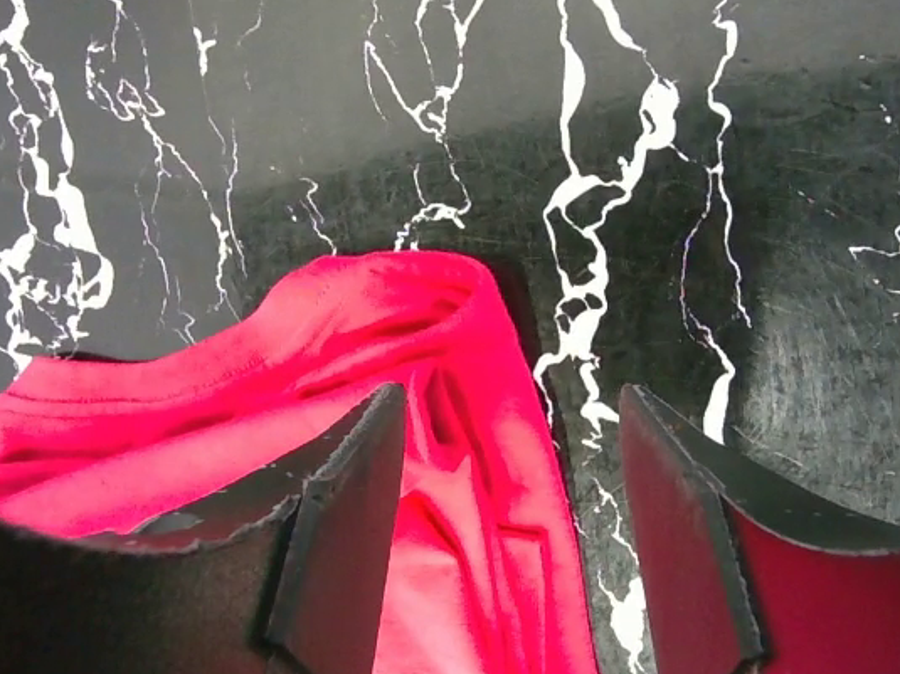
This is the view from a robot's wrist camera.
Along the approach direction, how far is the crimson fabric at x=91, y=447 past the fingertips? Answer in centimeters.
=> ~3.9 centimeters
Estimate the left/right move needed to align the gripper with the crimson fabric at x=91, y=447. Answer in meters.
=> left: 0.158 meters
